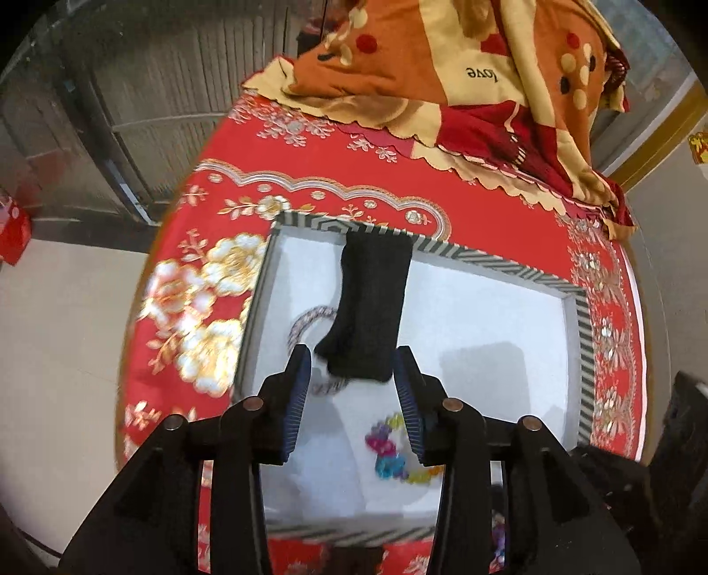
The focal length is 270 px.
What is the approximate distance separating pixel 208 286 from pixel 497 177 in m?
0.355

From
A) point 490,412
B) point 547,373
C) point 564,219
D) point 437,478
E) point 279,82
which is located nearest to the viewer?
point 437,478

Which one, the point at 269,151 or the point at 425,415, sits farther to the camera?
the point at 269,151

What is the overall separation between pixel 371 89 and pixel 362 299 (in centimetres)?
28.5

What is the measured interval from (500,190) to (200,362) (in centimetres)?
37.7

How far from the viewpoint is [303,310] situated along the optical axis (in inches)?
7.95

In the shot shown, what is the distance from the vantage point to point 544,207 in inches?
12.23

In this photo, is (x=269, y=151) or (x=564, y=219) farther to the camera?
(x=564, y=219)

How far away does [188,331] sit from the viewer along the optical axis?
0.180 metres

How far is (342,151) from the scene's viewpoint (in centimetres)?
27.0

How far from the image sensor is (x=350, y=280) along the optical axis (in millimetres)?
184

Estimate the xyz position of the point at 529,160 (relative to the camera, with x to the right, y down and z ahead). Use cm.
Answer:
(27.1, -19.4, 31.2)

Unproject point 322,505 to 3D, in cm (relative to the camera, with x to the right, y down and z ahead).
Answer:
(-2.0, 15.9, 15.4)

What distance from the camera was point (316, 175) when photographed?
252 millimetres

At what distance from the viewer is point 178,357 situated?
0.171 metres

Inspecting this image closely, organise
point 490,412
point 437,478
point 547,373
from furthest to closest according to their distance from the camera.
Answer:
point 547,373
point 490,412
point 437,478

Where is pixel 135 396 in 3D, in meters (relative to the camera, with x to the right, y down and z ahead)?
(-0.161, 0.080, 0.145)

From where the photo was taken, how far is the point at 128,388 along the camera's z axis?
0.145m

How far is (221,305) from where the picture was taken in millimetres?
194

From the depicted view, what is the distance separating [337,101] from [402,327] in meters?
0.284

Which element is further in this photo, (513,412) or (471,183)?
(471,183)

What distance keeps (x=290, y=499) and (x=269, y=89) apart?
17.55 inches

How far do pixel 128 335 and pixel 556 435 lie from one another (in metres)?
0.417
